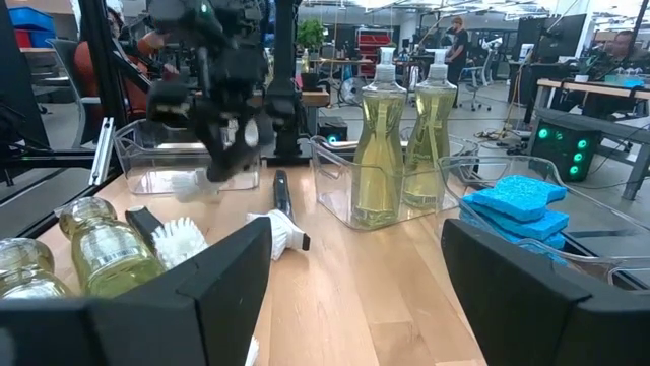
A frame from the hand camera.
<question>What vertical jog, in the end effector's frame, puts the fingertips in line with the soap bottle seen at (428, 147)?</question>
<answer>Down: 74 mm</answer>
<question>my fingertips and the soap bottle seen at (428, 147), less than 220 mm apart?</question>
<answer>No</answer>
